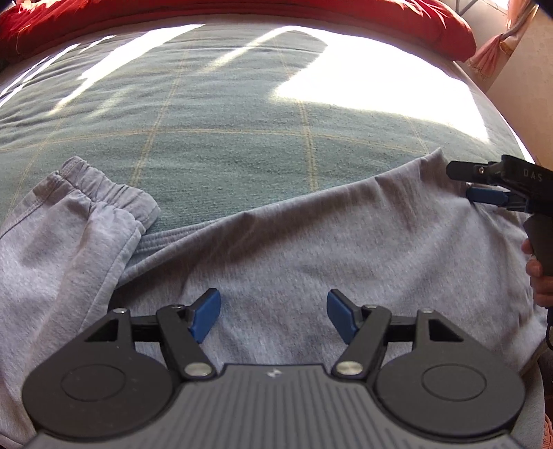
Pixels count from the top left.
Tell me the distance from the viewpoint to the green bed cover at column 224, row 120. From where the picture was taken, the green bed cover at column 224, row 120 is about 25.0 cm away.
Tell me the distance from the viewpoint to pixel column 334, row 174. From where the picture was taken, pixel column 334, row 174 is about 23.3 cm away.
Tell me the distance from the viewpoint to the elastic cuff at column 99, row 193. From where the picture was taken, the elastic cuff at column 99, row 193 is about 18.0 cm away.
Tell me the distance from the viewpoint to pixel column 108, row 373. From where the picture was taken, pixel column 108, row 373 is about 5.0 cm away.
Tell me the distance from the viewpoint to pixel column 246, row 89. From where the picture was taken, pixel column 246, row 89 is about 28.5 cm away.
